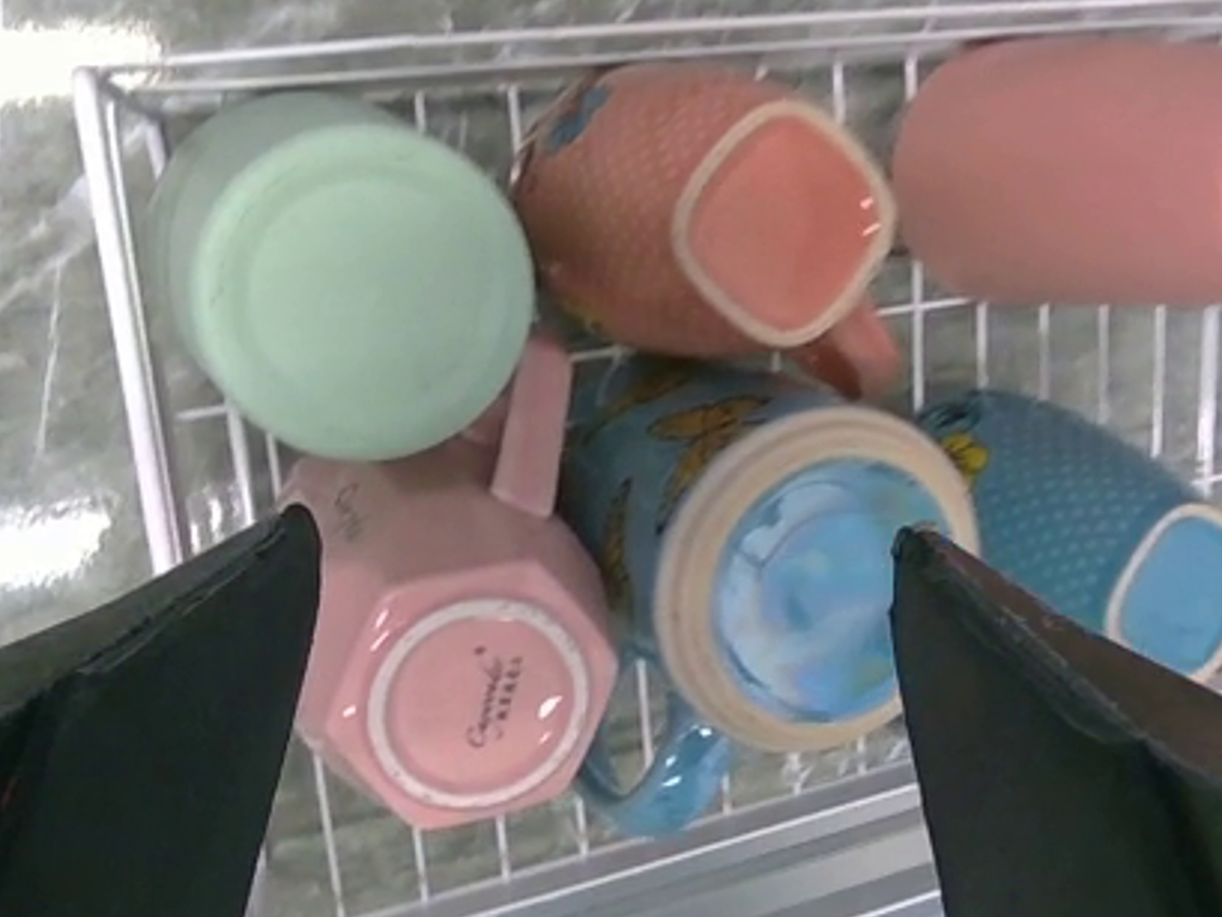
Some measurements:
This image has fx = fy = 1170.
<question>Which is the more faraway one, the pink cup near (1068, 168) or the pink mug near (703, 213)? Tell me briefly.</question>
<answer>The pink cup is more distant.</answer>
<question>Which is the more faraway one, the blue mug near (736, 503) or the sage green cup near (339, 267)? Tell me briefly.</question>
<answer>The blue mug is more distant.</answer>
<question>teleop here, will the pink mug near (703, 213) fit between the pads at 0.05 m open?</question>
<answer>No</answer>
